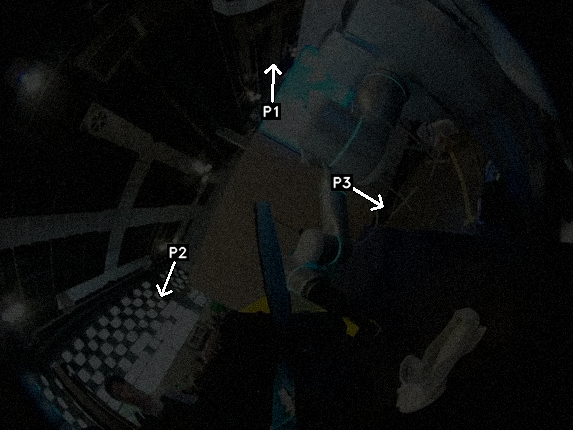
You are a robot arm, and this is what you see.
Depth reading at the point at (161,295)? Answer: 5.82 m
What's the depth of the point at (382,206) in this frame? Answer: 2.23 m
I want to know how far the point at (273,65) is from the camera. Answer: 5.46 m
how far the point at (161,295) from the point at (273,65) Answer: 9.85 m
